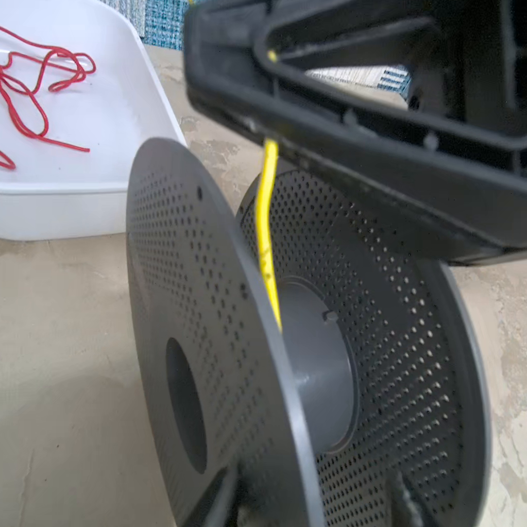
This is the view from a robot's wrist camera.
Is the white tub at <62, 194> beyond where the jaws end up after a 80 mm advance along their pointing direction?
yep
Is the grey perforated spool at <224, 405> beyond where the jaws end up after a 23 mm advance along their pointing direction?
nope
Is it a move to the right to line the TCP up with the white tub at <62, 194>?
nope
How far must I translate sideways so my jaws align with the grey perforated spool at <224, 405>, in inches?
0.9 left
